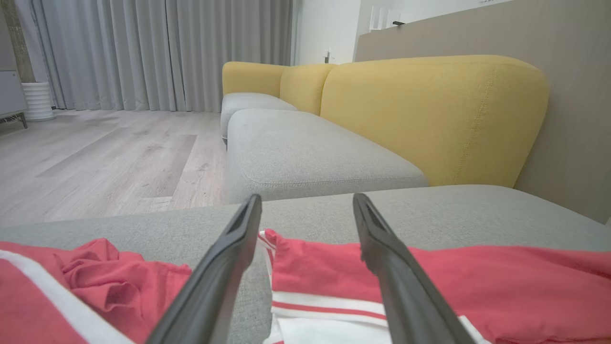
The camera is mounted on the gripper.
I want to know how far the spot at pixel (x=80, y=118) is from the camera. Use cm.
about 235.0 cm
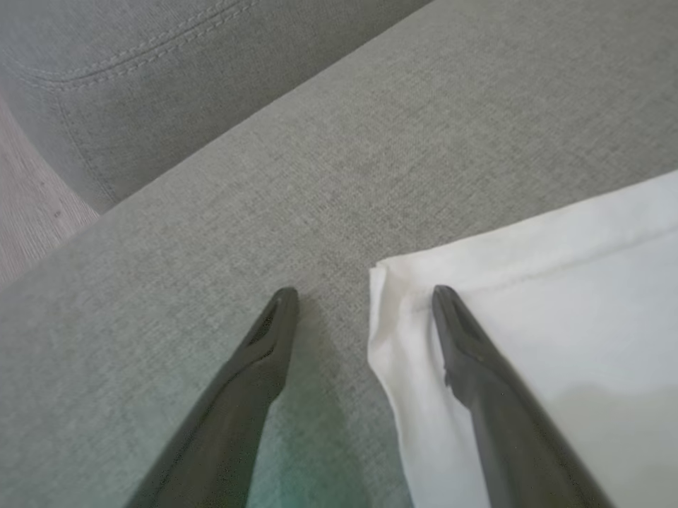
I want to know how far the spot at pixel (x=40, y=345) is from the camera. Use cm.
about 12.1 cm
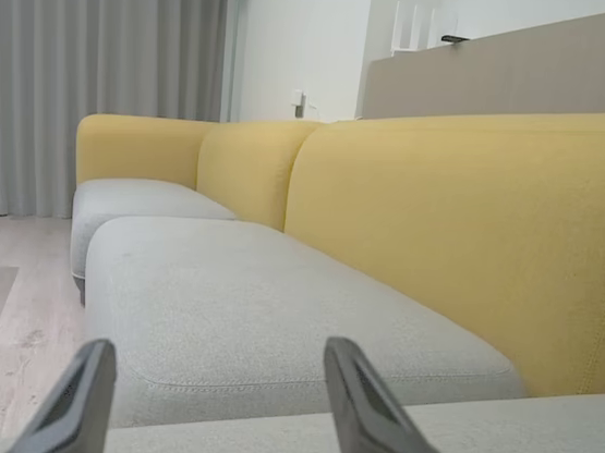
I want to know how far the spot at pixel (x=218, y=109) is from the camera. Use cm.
about 371.4 cm
